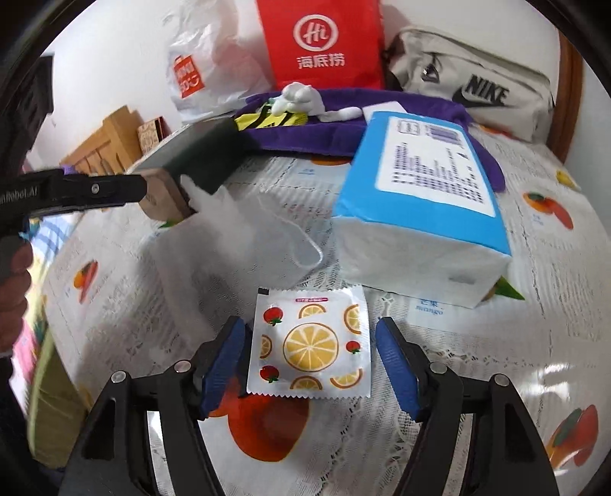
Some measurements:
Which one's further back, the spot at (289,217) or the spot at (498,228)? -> The spot at (289,217)
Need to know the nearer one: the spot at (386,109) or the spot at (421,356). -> The spot at (421,356)
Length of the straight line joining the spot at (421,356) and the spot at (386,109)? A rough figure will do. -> About 27 cm
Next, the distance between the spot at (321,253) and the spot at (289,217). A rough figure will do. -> About 5 cm
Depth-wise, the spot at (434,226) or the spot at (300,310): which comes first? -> The spot at (434,226)
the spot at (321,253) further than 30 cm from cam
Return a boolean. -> False
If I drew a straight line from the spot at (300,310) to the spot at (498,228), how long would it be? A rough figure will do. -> About 11 cm
